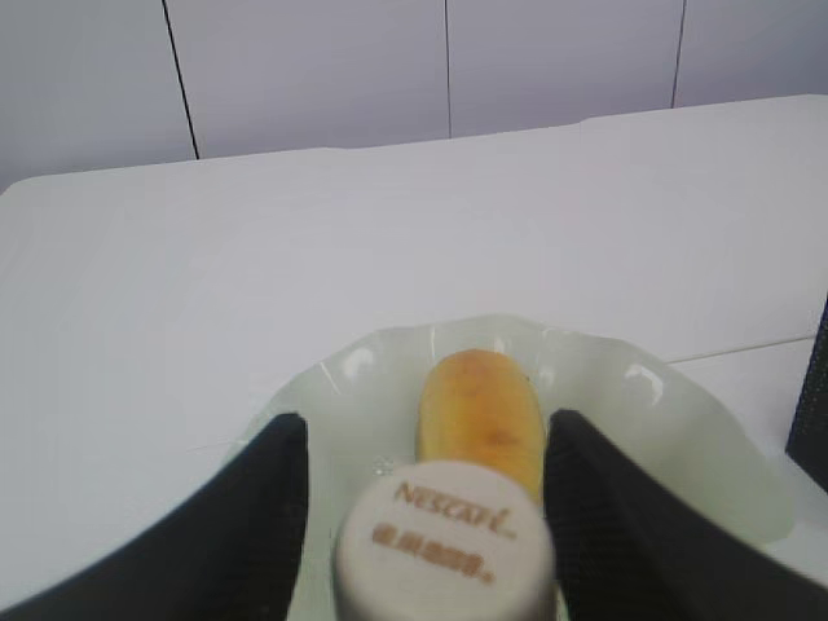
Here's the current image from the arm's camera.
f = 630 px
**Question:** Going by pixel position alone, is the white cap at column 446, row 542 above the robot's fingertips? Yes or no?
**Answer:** no

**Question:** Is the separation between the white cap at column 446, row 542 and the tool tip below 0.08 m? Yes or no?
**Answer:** yes

